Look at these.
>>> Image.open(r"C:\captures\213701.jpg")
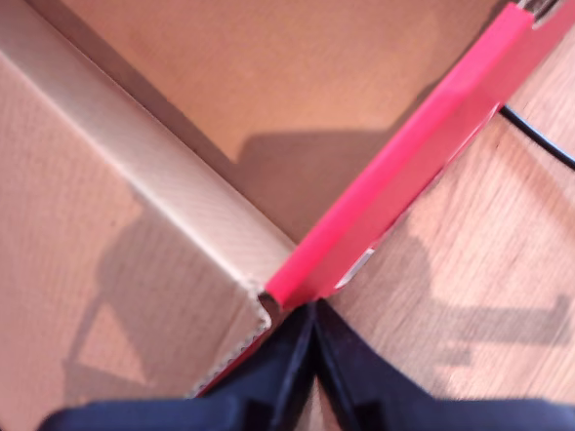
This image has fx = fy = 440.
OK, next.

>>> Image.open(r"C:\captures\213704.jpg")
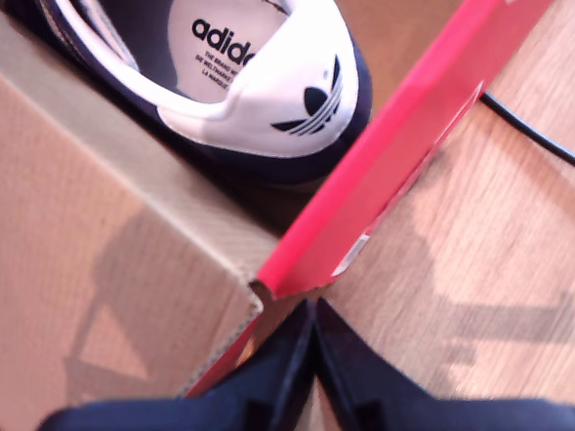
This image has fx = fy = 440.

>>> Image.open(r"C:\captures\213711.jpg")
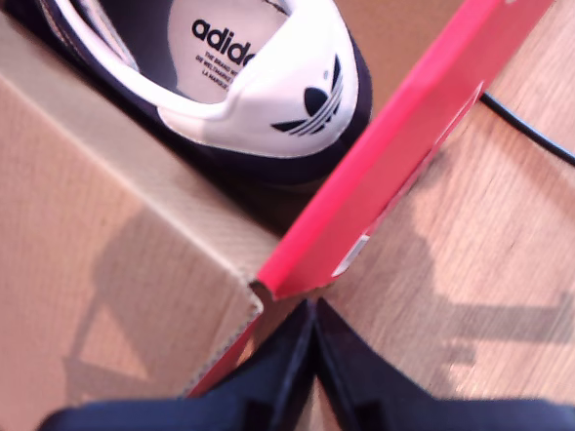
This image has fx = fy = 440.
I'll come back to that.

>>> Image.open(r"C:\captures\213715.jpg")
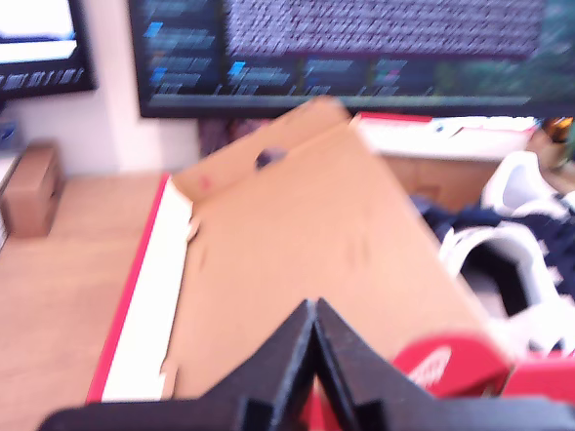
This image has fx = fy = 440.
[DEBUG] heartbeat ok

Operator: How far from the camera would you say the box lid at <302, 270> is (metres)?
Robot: Its depth is about 0.30 meters.
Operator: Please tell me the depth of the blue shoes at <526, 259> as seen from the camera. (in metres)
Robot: 0.31 meters or so.
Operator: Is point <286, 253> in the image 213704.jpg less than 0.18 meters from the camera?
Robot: Yes
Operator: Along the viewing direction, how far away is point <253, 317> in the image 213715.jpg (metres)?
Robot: Looks like 0.29 meters.
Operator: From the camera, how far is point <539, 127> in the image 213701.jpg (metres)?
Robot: The camera is 0.19 meters from point <539, 127> in the image 213701.jpg.
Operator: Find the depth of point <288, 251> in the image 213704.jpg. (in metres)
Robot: I'd estimate 0.10 meters.
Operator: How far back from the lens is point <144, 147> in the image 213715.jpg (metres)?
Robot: The camera is 0.61 meters from point <144, 147> in the image 213715.jpg.
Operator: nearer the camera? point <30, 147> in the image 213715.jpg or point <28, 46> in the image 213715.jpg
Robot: I'd say point <28, 46> in the image 213715.jpg.
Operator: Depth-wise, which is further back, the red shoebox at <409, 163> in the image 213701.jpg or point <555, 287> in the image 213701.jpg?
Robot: That would be point <555, 287> in the image 213701.jpg.
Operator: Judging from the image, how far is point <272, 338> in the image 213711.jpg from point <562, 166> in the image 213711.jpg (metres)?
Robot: Somewhere around 0.15 meters.
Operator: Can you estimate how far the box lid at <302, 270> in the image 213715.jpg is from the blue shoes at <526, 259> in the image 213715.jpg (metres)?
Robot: approx 0.16 meters
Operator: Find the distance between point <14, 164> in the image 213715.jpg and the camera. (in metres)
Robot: Its depth is about 0.53 meters.
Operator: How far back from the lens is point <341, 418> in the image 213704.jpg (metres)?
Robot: 0.09 meters from the camera.
